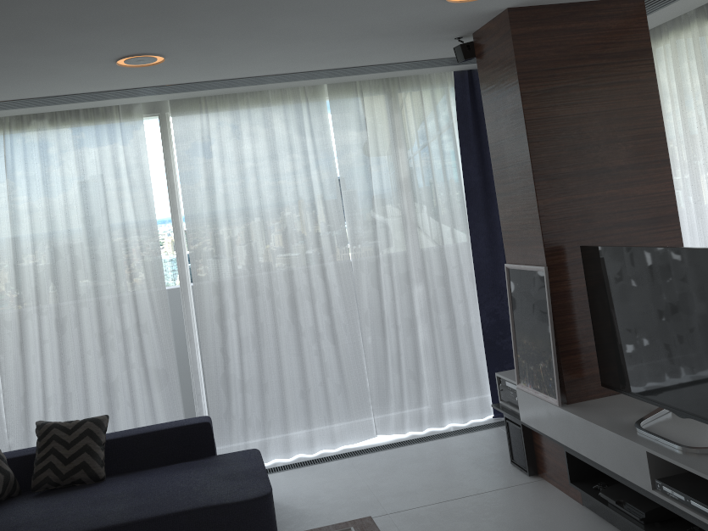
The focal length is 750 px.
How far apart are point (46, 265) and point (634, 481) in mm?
3783

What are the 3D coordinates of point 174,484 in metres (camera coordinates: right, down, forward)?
(-0.95, 1.14, 4.07)

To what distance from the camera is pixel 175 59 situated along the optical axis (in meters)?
3.89

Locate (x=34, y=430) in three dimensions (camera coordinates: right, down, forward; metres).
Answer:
(-2.09, 1.07, 5.00)

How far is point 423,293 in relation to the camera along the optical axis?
5489mm

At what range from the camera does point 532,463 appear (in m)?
4.41

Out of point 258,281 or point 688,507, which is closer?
point 688,507

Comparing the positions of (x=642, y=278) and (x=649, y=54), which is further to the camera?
(x=649, y=54)

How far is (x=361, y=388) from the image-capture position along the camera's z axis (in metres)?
5.41

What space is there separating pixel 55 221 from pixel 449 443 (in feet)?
9.93

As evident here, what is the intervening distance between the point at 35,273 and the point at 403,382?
2.63 meters

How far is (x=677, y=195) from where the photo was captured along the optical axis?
16.7 feet

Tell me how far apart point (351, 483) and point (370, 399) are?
32.8 inches

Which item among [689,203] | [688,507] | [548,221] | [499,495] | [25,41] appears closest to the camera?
[688,507]

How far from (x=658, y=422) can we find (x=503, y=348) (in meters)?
2.16

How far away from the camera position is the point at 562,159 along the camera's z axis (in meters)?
3.86

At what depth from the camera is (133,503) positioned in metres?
3.88

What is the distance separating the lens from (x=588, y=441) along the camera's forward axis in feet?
11.9

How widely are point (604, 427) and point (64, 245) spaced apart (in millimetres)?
3541

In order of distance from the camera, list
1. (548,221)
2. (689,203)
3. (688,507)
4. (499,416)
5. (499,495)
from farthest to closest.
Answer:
1. (499,416)
2. (689,203)
3. (499,495)
4. (548,221)
5. (688,507)

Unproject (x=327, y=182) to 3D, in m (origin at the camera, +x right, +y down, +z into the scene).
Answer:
(-0.19, -0.59, 5.32)

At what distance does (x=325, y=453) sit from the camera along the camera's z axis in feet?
17.6
